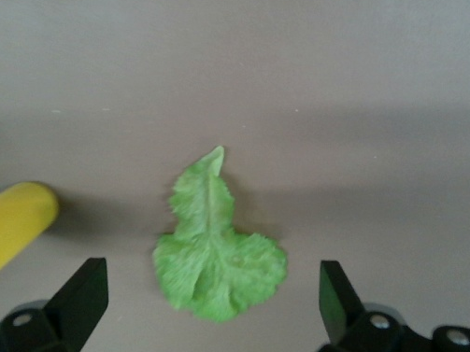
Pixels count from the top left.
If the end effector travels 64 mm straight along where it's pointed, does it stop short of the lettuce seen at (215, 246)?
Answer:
yes
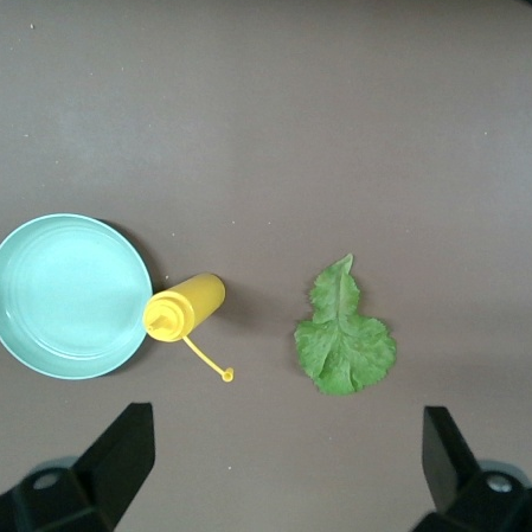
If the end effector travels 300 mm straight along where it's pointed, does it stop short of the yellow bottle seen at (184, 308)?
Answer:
no
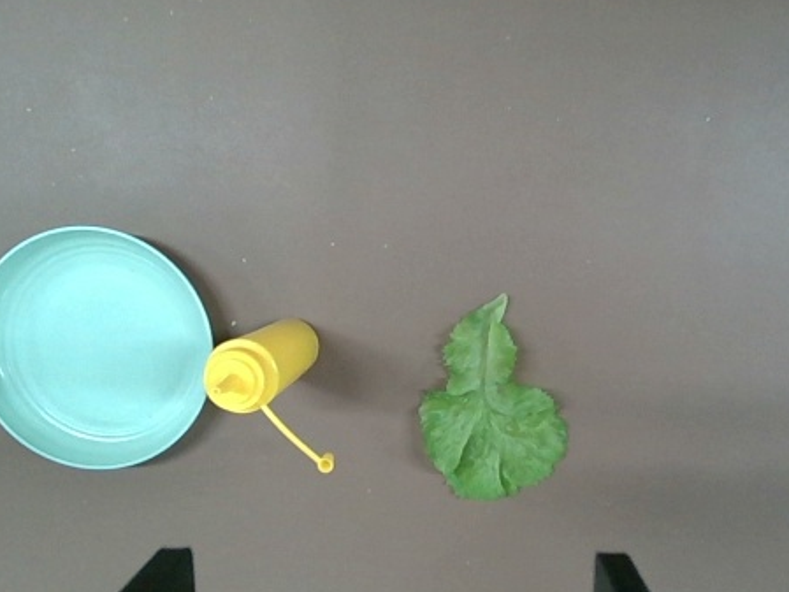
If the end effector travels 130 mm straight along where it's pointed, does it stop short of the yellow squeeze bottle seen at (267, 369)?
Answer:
yes
